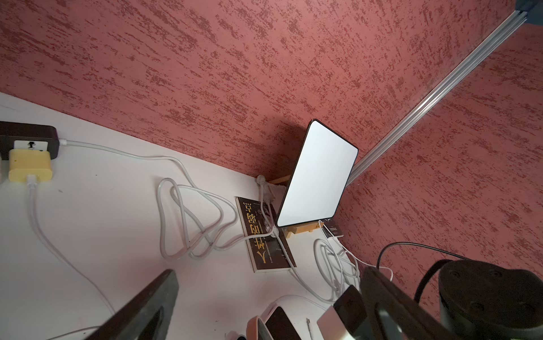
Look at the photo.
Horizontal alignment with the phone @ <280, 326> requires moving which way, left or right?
Going by the photo, right.
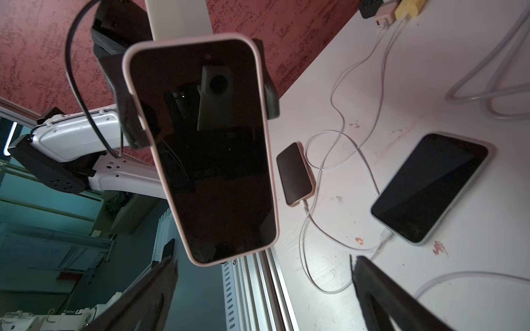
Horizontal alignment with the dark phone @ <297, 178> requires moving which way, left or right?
Going by the photo, right.
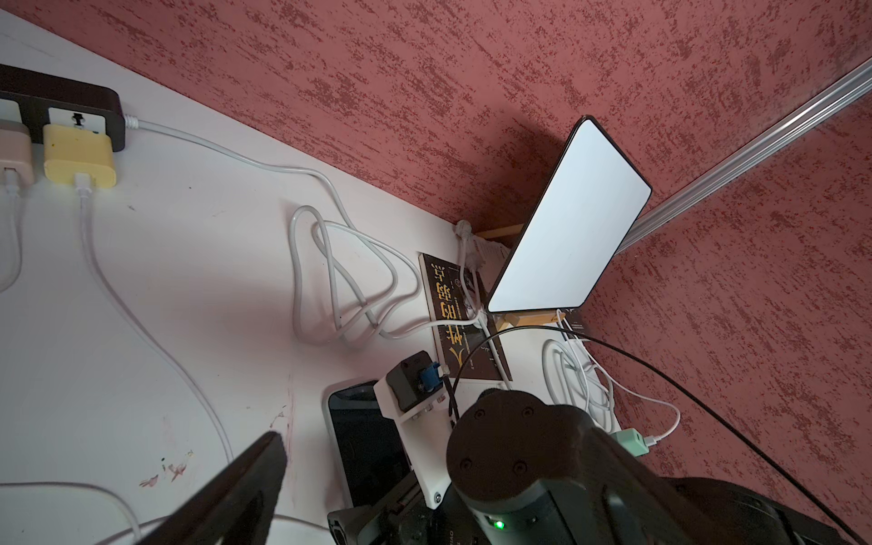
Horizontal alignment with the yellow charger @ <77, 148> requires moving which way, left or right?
Going by the photo, left.
